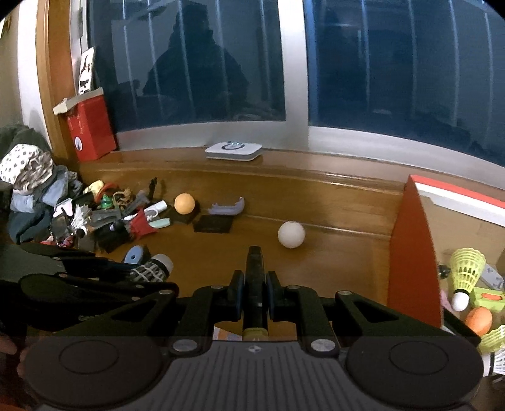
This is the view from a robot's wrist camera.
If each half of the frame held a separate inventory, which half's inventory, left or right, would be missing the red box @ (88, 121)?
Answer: Right.
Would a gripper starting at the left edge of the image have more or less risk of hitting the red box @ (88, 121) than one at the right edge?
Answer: More.
